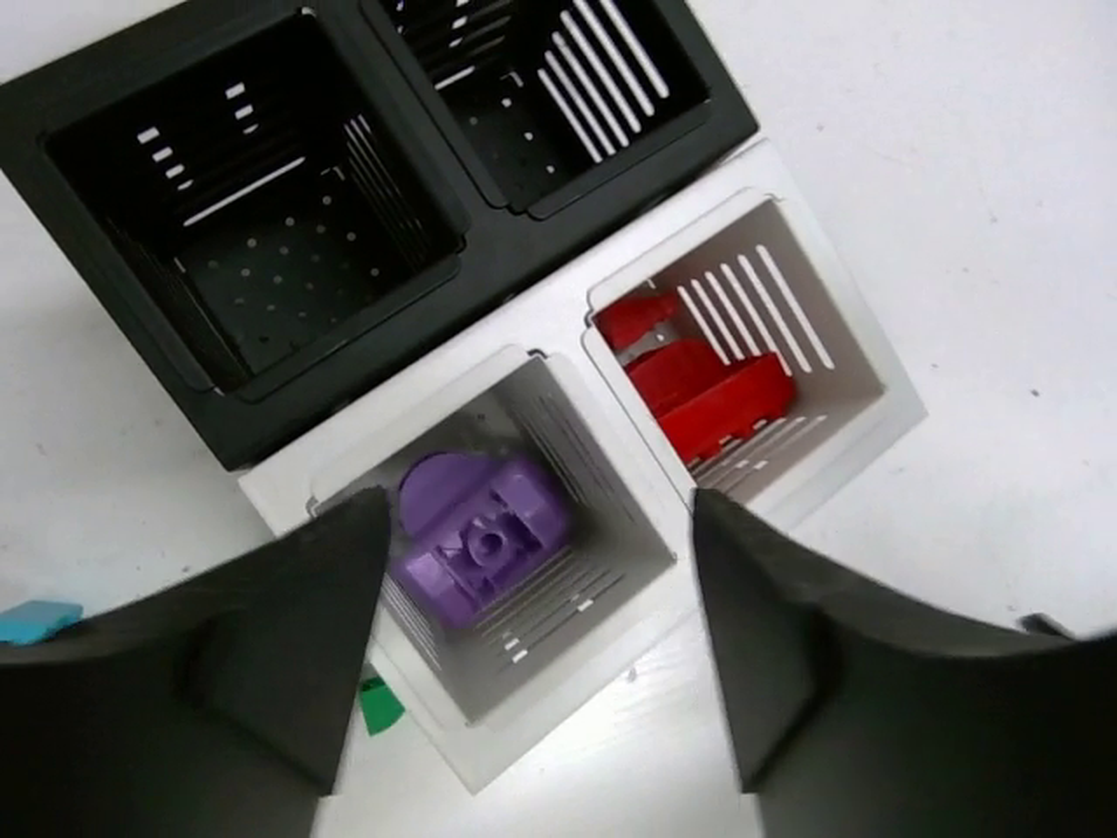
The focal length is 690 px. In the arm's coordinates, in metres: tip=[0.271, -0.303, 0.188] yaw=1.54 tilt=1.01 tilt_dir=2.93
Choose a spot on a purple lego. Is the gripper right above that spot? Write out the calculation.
Purple lego: pixel (486, 519)
Going straight down, the gripper lands at: (468, 498)
Gap right in the picture ≈ 0.007 m
Gap up in the picture ≈ -0.008 m
Picture right, in the arm's axes = (cos(yaw), sin(yaw)) = (cos(1.54), sin(1.54)) = (0.031, 1.000)
Picture up, in the arm's axes = (-sin(yaw), cos(yaw)) = (-1.000, 0.031)
Move = gap right * picture right + gap up * picture up = 0.007 * (0.031, 1.000) + (-0.008) * (-1.000, 0.031) = (0.008, 0.007) m
Goal = tip + move = (0.271, -0.303) + (0.008, 0.007) = (0.279, -0.296) m
Distance to move = sqrt(0.008^2 + 0.007^2) = 0.011 m
Lined up (within 0.02 m)? 0.011 < 0.02, so yes
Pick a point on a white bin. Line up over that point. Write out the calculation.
White bin: pixel (533, 379)
Going straight down, the gripper lands at: (468, 498)
Gap right in the picture ≈ 0.014 m
Gap up in the picture ≈ 0.037 m
Picture right, in the arm's axes = (cos(yaw), sin(yaw)) = (cos(1.54), sin(1.54)) = (0.031, 1.000)
Picture up, in the arm's axes = (-sin(yaw), cos(yaw)) = (-1.000, 0.031)
Move = gap right * picture right + gap up * picture up = 0.014 * (0.031, 1.000) + 0.037 * (-1.000, 0.031) = (-0.037, 0.015) m
Goal = tip + move = (0.271, -0.303) + (-0.037, 0.015) = (0.234, -0.288) m
Distance to move = sqrt((-0.037)^2 + 0.015^2) = 0.040 m
Already lined up (within 0.02 m)? 0.040 >= 0.02, so no
